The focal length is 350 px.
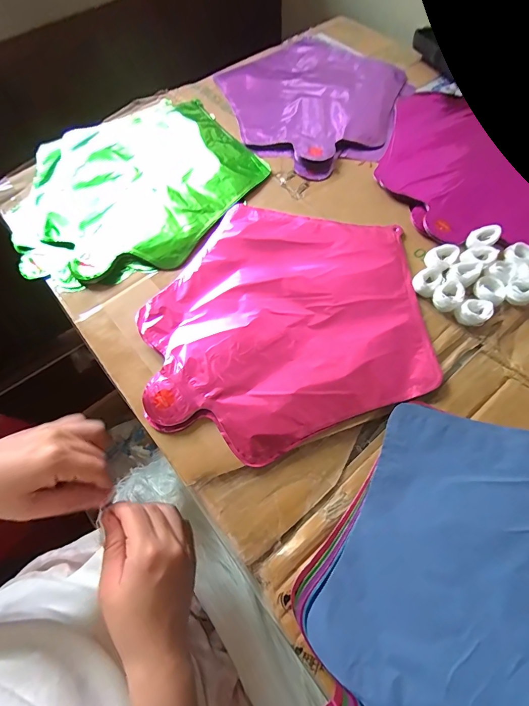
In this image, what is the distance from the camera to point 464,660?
0.20 meters

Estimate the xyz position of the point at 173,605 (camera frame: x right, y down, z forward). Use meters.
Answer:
(-0.067, 0.186, 0.257)

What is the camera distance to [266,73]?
1.528ft

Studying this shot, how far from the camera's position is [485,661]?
0.652 ft

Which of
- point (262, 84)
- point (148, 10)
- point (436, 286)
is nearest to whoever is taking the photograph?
point (436, 286)

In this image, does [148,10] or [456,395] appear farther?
[148,10]

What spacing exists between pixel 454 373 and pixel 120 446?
0.69 metres

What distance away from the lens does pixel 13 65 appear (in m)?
0.66

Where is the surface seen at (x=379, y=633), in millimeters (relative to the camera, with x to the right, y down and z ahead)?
(69, 167, 206)

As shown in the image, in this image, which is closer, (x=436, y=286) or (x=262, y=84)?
(x=436, y=286)

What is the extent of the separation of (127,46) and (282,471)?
990mm

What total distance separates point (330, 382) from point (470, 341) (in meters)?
0.12

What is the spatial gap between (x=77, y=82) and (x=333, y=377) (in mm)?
936

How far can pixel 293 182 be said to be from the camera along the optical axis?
0.37 m

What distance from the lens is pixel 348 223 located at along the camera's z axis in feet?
1.13

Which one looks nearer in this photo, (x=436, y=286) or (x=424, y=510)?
(x=424, y=510)

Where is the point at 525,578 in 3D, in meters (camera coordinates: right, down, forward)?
(0.161, 0.139, 0.214)

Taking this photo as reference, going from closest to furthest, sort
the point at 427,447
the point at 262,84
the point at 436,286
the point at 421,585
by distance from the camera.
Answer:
the point at 421,585 < the point at 427,447 < the point at 436,286 < the point at 262,84

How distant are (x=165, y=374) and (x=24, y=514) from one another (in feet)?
0.48

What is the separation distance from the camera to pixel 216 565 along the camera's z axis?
367 mm

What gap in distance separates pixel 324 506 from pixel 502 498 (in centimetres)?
11.9

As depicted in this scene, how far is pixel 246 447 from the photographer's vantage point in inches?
9.92

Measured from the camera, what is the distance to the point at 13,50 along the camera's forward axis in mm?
637
